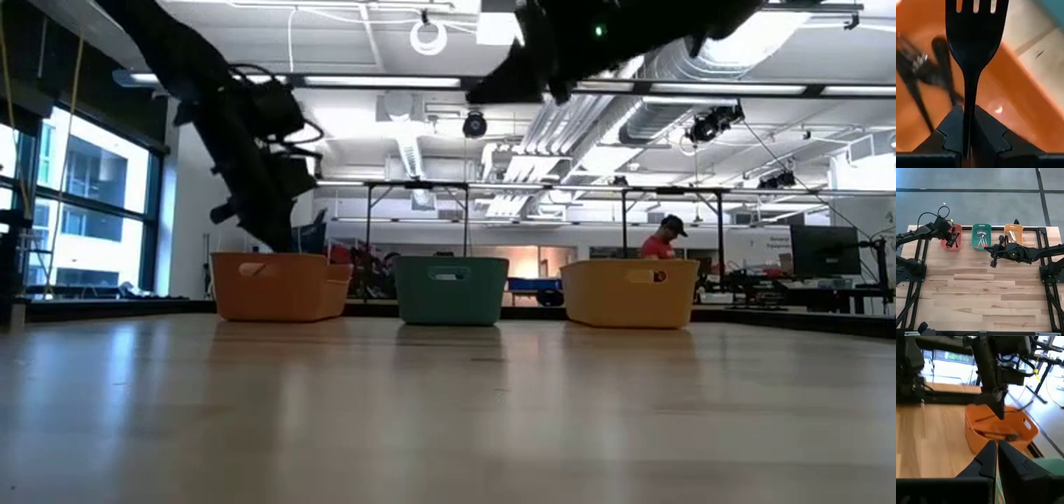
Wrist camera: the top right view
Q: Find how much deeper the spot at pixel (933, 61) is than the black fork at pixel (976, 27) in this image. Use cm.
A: 10.3cm
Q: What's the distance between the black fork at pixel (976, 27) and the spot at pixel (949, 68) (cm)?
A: 10.8cm
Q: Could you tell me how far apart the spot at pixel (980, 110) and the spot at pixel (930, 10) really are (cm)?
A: 12.2cm
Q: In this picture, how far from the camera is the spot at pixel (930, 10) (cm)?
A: 17.3cm
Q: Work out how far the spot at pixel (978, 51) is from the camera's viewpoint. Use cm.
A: 8.4cm
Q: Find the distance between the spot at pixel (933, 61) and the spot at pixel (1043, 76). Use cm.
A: 11.7cm
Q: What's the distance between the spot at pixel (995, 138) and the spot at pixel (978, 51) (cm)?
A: 3.7cm
